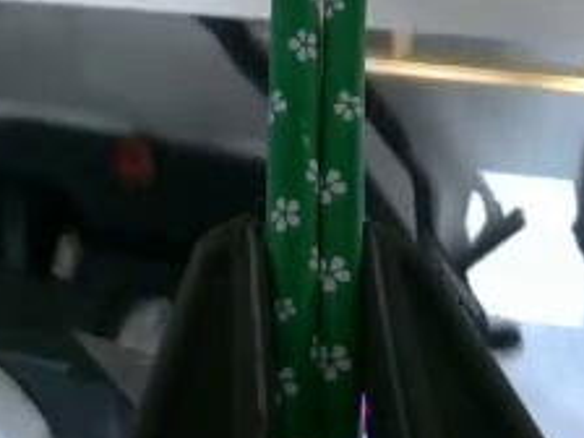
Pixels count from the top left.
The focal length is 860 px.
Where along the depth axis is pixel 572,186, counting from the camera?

33.2 in or so.

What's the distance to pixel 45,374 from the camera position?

Its depth is about 15.2 in.

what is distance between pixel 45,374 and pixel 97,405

Best guess: 1.1 in.

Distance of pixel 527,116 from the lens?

32.6 in from the camera.

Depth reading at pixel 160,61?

About 33.7 in from the camera.

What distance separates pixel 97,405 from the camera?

Around 15.0 in.

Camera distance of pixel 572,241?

It's 34.0 in away.

